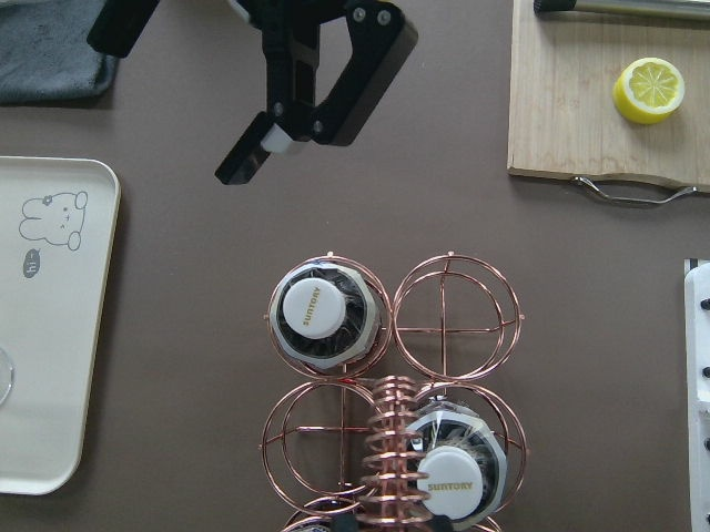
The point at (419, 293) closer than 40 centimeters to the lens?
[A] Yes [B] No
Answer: B
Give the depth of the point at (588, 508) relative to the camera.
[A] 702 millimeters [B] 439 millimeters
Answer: B
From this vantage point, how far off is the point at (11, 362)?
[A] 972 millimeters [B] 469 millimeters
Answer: B
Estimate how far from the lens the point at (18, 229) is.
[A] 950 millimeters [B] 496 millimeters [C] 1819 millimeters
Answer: B
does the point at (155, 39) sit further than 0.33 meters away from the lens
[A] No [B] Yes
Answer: B
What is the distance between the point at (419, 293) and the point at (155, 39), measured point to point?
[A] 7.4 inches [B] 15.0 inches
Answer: B
